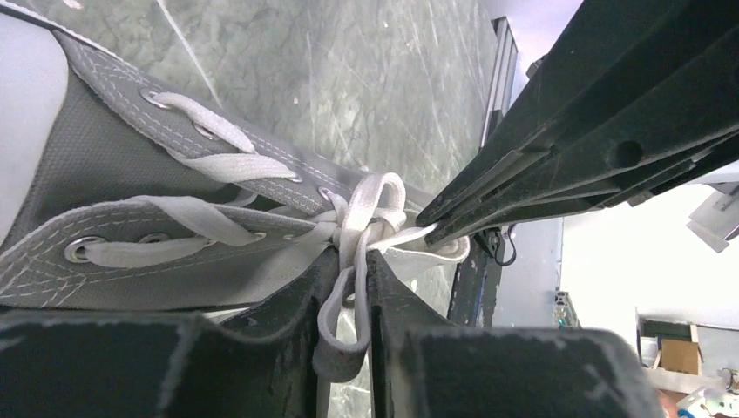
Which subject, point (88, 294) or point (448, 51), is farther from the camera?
point (448, 51)

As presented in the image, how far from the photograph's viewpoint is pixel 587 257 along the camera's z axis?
1584 millimetres

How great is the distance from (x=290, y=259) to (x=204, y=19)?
12.1 centimetres

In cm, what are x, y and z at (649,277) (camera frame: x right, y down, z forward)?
(122.5, 28.8, 162.0)

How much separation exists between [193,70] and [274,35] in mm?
59

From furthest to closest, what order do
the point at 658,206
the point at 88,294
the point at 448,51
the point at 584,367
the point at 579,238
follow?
the point at 579,238 > the point at 658,206 > the point at 448,51 > the point at 88,294 > the point at 584,367

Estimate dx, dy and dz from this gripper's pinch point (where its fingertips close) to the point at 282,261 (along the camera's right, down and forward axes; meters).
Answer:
(-0.028, 0.003, 0.002)

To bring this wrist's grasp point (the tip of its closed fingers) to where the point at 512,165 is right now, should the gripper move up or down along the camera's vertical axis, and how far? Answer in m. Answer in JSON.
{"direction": "up", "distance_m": 0.035}

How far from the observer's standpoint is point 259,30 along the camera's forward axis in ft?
0.659

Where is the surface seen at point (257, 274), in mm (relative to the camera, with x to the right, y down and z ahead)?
(-44, 25, 148)

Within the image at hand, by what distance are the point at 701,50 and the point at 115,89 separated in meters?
0.157

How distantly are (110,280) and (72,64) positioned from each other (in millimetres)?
59

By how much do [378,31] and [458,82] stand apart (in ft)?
0.522

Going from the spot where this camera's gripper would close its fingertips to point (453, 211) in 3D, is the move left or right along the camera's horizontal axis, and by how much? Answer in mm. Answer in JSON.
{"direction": "right", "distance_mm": 41}

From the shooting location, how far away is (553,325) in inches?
30.58

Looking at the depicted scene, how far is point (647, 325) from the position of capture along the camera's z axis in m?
2.172

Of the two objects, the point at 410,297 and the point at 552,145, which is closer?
the point at 410,297

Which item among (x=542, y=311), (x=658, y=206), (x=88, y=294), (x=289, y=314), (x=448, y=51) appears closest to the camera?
(x=289, y=314)

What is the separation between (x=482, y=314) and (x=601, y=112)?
352 mm

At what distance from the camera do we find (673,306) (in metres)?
1.864

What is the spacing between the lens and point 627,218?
1.267m

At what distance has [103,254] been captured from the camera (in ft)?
0.324

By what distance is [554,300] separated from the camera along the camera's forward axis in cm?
80.3

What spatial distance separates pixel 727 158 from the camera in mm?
126

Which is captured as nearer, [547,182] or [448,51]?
[547,182]

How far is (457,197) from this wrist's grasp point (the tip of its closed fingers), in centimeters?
4.7

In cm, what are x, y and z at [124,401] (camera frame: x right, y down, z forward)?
(-2.0, 1.5, 3.0)
